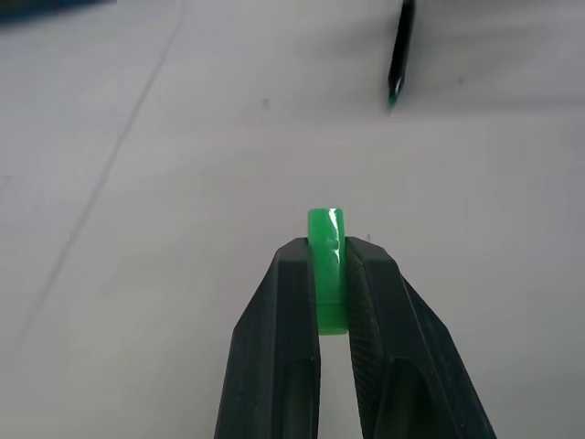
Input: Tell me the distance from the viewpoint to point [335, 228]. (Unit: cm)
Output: 9.4 cm
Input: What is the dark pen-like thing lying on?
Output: On the pale surface
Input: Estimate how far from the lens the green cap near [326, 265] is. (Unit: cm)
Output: 9.0 cm
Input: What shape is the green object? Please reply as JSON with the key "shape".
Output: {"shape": "cylinder"}
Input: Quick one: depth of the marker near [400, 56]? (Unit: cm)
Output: 21.3 cm
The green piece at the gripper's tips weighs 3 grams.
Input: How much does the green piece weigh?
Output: The green piece weighs 3 grams.
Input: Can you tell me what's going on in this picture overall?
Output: A dark two-fingered gripper reaches in from the bottom, with a bright green piece at its tips. Beyond it, a dark pen-like item with a green tip lies on a pale surface, and part of something blue shows in the top left corner.
